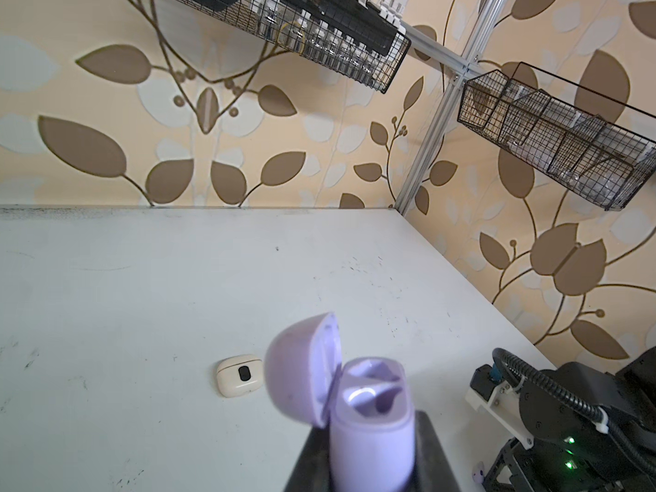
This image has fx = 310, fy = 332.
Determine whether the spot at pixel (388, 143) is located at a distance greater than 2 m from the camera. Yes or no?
no
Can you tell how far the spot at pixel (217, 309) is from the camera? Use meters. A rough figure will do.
about 0.48 m
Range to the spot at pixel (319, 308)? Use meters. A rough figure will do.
about 0.54 m
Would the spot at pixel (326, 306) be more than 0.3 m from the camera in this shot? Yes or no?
yes
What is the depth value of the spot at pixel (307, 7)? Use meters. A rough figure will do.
about 0.42 m
